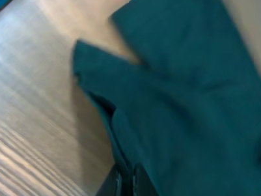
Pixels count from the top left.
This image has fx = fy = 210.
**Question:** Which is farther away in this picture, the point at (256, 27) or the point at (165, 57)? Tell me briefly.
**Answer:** The point at (256, 27), by depth.

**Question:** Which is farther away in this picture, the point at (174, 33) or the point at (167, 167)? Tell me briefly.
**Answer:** The point at (174, 33), by depth.

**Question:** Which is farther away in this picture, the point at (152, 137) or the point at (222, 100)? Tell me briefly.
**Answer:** The point at (222, 100), by depth.

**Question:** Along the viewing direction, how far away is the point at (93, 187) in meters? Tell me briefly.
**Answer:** Estimated at 0.264 meters.

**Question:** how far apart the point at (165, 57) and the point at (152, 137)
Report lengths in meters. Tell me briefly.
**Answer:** The distance is about 0.131 meters.

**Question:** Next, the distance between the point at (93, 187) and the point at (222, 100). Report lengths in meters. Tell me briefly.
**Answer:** It comes to 0.290 meters.

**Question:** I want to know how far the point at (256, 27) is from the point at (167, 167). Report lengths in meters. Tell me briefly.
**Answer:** I'd say 0.414 meters.

